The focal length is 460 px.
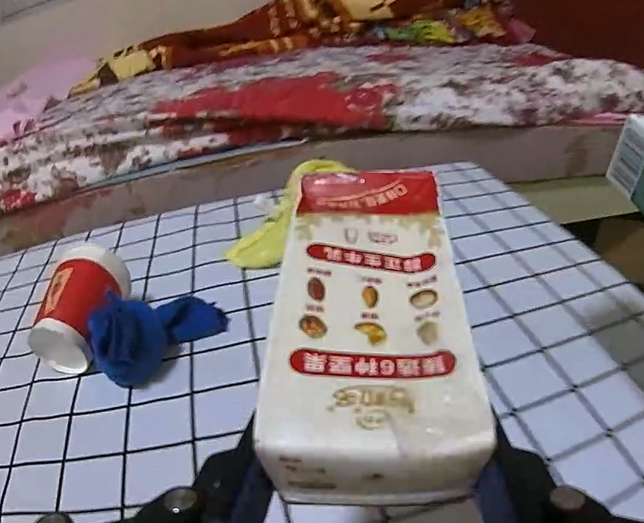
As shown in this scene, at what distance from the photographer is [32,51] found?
1.534 metres

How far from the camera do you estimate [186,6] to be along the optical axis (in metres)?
1.664

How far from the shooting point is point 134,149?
0.537 meters

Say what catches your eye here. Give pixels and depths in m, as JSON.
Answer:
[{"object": "red paper cup", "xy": [79, 306], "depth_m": 0.285}, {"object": "crumpled blue cloth", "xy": [142, 340], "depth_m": 0.272}]

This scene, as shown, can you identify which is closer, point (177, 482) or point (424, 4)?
point (177, 482)

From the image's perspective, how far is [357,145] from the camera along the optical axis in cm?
58.5

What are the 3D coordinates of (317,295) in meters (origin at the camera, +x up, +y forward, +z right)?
(-0.009, 0.117, -0.001)

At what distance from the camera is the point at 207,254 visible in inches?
16.45

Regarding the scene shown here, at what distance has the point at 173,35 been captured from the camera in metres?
1.417

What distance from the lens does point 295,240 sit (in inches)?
5.28

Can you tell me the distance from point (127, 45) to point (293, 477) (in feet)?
6.684

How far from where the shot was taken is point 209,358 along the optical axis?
0.300 meters

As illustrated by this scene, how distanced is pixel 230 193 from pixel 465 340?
1.662ft

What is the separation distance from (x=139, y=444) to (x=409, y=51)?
3.641ft

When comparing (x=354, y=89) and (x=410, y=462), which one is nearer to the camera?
(x=410, y=462)

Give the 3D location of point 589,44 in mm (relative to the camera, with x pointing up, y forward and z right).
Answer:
(637, 1011, 733)

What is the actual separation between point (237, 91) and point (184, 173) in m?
0.163

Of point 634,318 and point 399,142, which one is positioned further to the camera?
point 399,142
